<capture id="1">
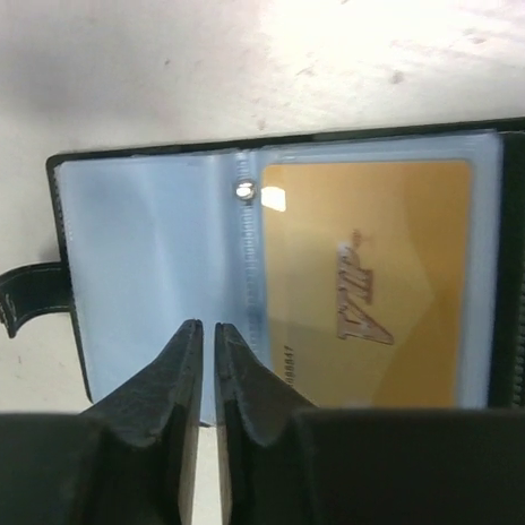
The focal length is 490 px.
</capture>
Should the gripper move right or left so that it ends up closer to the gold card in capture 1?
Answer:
right
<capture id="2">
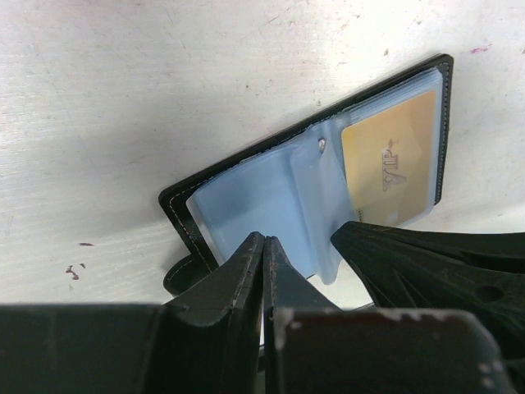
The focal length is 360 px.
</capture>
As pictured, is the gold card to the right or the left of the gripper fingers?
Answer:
right
